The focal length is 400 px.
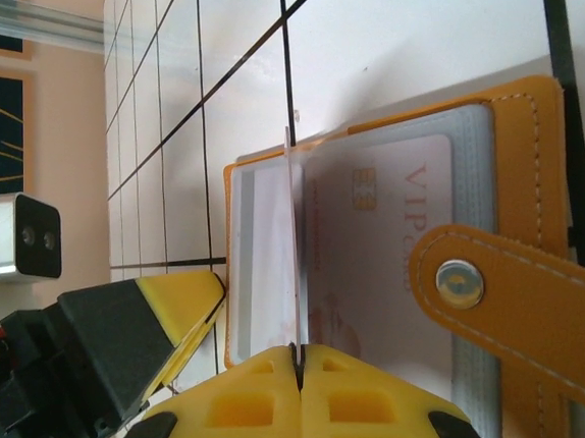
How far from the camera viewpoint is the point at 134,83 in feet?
1.42

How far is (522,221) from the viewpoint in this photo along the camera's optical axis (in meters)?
0.08

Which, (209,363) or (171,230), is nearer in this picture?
(209,363)

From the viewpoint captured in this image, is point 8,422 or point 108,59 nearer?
point 8,422

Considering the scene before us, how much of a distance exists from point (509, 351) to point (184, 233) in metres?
0.24

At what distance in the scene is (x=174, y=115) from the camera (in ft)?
0.99

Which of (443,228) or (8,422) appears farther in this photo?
(8,422)

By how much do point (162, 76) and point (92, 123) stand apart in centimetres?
40.2

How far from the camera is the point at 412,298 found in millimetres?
99

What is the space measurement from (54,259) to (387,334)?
0.20 m

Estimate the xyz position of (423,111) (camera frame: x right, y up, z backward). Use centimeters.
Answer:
(3.4, 2.8, -10.4)

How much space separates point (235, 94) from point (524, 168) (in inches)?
6.35

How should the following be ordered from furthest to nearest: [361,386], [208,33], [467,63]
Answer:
[208,33]
[467,63]
[361,386]

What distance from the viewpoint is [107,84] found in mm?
590

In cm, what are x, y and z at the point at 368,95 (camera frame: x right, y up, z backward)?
(2.4, 3.9, -12.7)

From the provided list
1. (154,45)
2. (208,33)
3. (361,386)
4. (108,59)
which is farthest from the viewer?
(108,59)

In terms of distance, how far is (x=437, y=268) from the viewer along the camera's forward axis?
0.09 meters

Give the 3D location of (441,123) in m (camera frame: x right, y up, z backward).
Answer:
(0.034, 0.022, -0.092)

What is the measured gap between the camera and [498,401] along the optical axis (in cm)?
8.1

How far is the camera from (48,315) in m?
0.18

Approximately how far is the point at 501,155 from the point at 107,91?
2.013ft

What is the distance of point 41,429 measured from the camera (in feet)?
0.53
